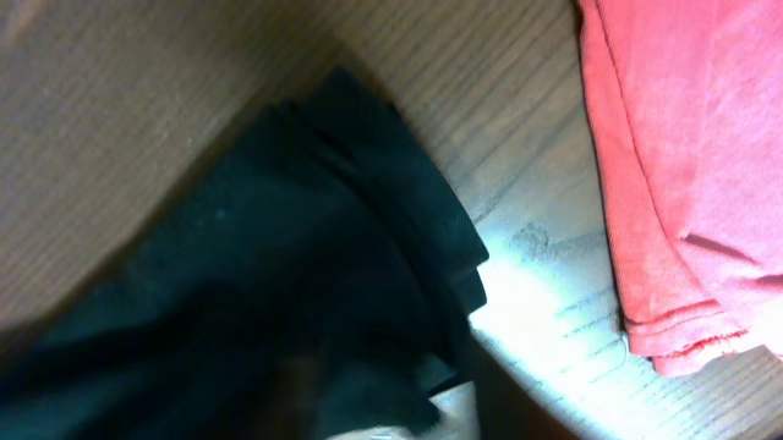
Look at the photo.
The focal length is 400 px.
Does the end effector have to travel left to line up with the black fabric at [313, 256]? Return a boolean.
True
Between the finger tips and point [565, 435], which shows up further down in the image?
Point [565, 435]
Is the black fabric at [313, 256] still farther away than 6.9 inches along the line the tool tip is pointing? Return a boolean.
False
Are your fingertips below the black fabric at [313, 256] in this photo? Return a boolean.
True
